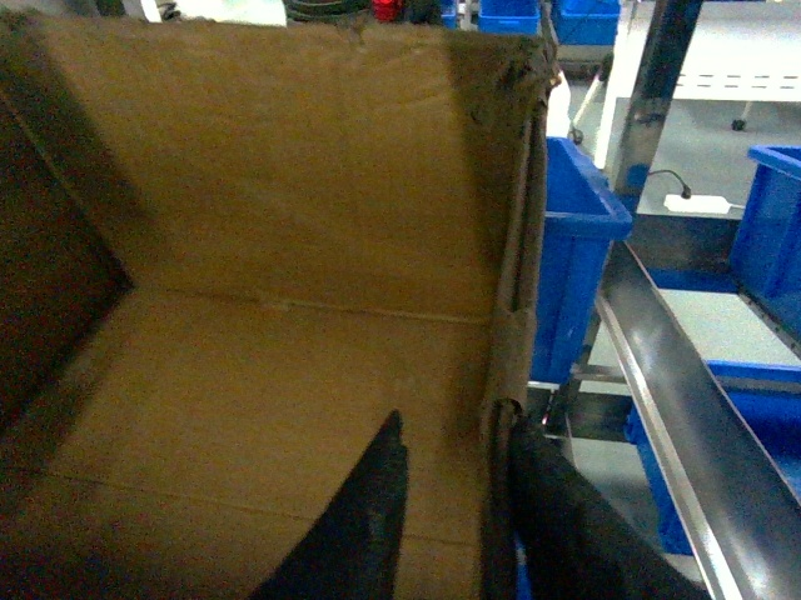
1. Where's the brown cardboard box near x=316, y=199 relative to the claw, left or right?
I'd say left.
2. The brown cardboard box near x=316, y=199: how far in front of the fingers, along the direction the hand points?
Around 21.2 centimetres forward.
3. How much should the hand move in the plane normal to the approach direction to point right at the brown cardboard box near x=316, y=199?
Move 6.7 centimetres left and 2.2 centimetres down.
